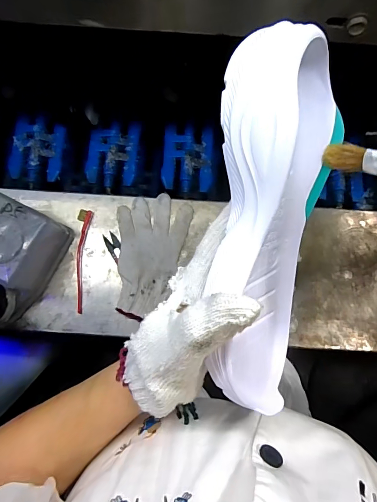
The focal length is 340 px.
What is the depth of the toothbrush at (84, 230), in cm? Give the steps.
Edge pixels: (90, 210), (77, 313)
True span parallel to the image plane ≈ 16.9 cm
Span in the image = √((90 − 77)² + (313 − 210)²) = 104 px
Distance from the camera = focal length × true span ÷ span in the image = 340 × 16.9 ÷ 104 = 55.2 cm
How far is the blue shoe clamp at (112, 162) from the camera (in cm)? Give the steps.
Edge pixels: (111, 125), (111, 192)
True span parallel to the image plane ≈ 12.3 cm
Span in the image = 192 − 125 = 67 px
Distance from the camera = focal length × true span ÷ span in the image = 340 × 12.3 ÷ 67 = 62.4 cm
